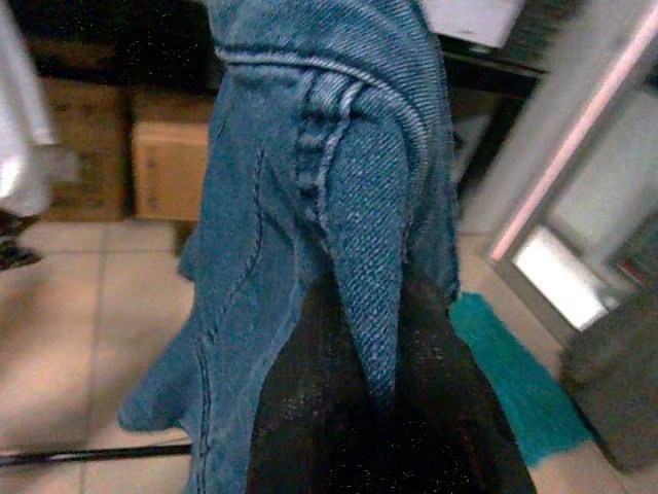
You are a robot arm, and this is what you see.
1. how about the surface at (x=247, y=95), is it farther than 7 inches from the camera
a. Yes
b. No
b
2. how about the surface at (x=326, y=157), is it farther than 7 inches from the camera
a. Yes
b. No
b
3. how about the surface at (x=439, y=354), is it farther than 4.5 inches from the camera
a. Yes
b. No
b
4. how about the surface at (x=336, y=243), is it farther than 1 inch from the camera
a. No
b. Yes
b
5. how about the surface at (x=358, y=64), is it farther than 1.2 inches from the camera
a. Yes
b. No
a
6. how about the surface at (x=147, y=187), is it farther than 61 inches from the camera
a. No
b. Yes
a
